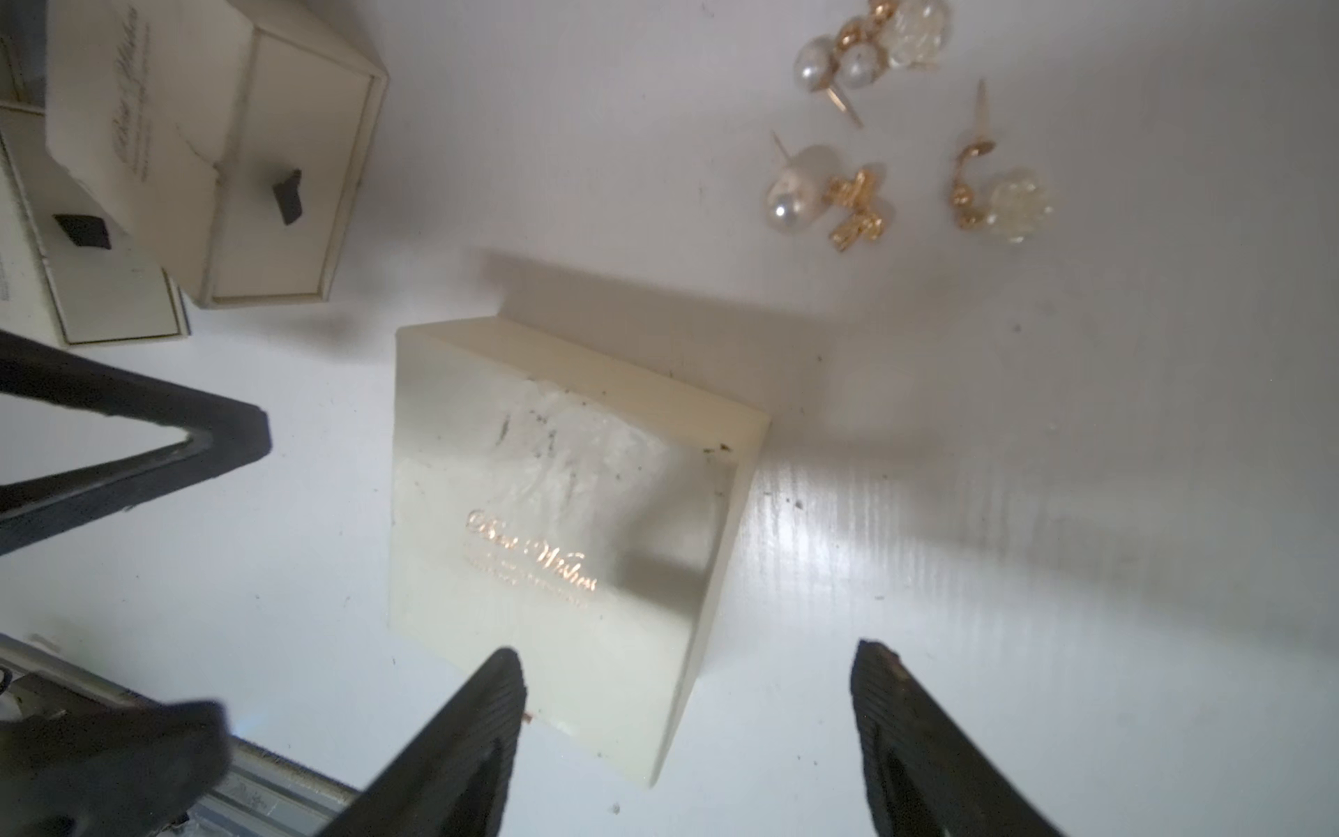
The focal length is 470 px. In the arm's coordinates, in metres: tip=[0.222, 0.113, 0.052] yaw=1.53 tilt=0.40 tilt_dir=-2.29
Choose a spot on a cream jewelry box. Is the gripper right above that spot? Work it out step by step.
Cream jewelry box: pixel (564, 506)
Going straight down, the gripper lands at: (691, 640)
Gap right in the image: about -0.030 m
Gap up in the image: about 0.027 m
Image right, in the arm's axes = (cos(yaw), sin(yaw)) = (cos(1.53), sin(1.53)) = (0.041, 0.999)
Image up, in the arm's axes = (-sin(yaw), cos(yaw)) = (-0.999, 0.041)
Move = gap right * image right + gap up * image up = -0.030 * (0.041, 0.999) + 0.027 * (-0.999, 0.041) = (-0.028, -0.029) m
Target = tip + move = (0.222, 0.113) + (-0.028, -0.029) = (0.194, 0.084) m
Length of the move = sqrt((-0.028)^2 + (-0.029)^2) = 0.040 m
Lined up (within 0.02 m)? 0.040 >= 0.02, so no
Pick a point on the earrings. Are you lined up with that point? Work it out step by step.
Earrings: pixel (860, 65)
Going straight down, the gripper lands at: (691, 640)
Gap right in the image: about 0.027 m
Gap up in the image: about 0.117 m
Image right, in the arm's axes = (cos(yaw), sin(yaw)) = (cos(1.53), sin(1.53)) = (0.041, 0.999)
Image up, in the arm's axes = (-sin(yaw), cos(yaw)) = (-0.999, 0.041)
Move = gap right * image right + gap up * image up = 0.027 * (0.041, 0.999) + 0.117 * (-0.999, 0.041) = (-0.116, 0.032) m
Target = tip + move = (0.222, 0.113) + (-0.116, 0.032) = (0.106, 0.145) m
Length of the move = sqrt((-0.116)^2 + 0.032^2) = 0.120 m
Lined up (within 0.02 m)? 0.120 >= 0.02, so no
